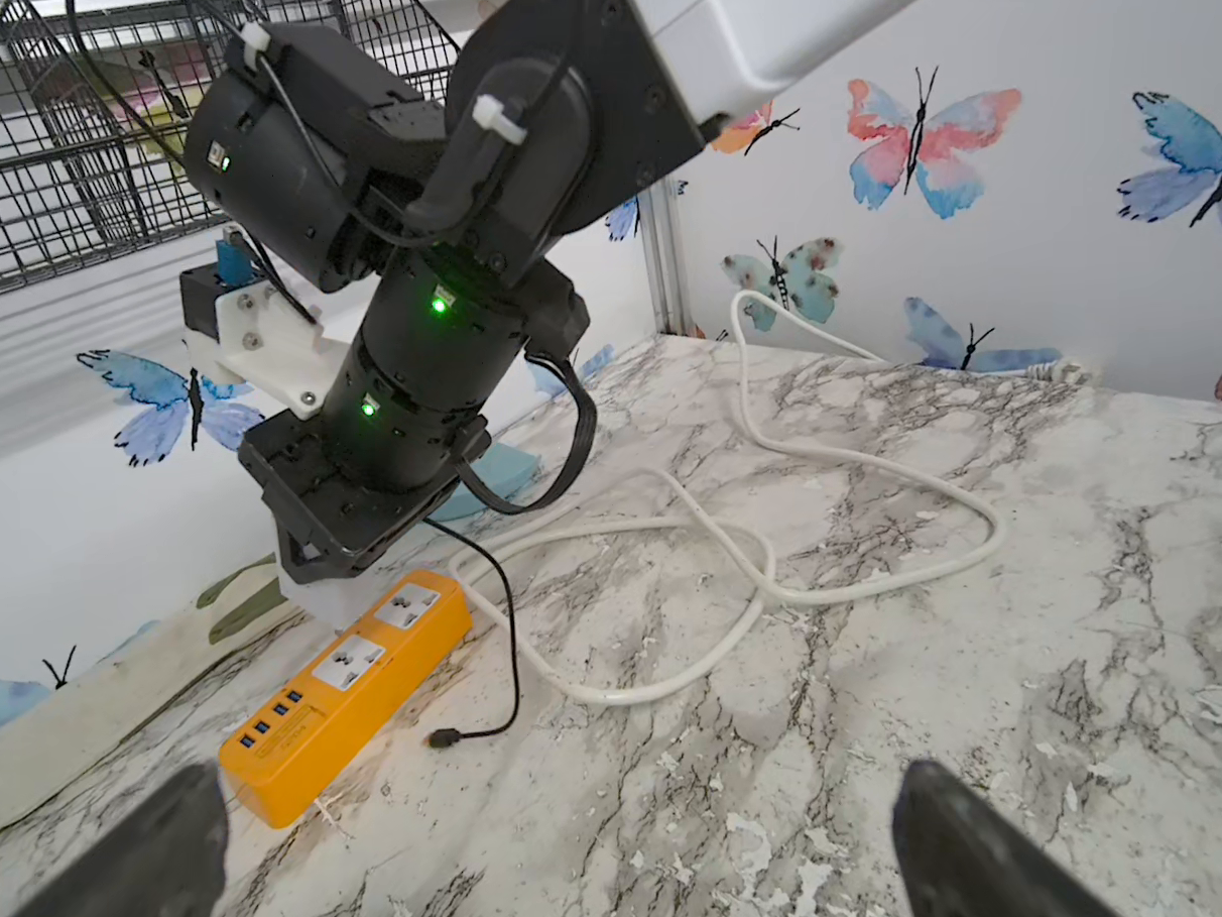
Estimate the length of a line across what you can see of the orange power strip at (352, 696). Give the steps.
Physical size ≈ 5.5 cm
Edges: (315, 658), (381, 725)
Size in pixels = √((381 − 315)² + (725 − 658)²) = 94 px
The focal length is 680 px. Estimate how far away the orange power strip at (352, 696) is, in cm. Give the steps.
Distance = focal length × physical size / size in pixels = 680 × 5.5 / 94 = 39.8 cm
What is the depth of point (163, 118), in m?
0.480
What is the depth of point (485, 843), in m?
0.323
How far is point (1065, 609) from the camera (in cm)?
37.7
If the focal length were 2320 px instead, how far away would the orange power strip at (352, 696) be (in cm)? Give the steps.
Distance = focal length × physical size / size in pixels = 2320 × 5.5 / 94 = 135.7 cm
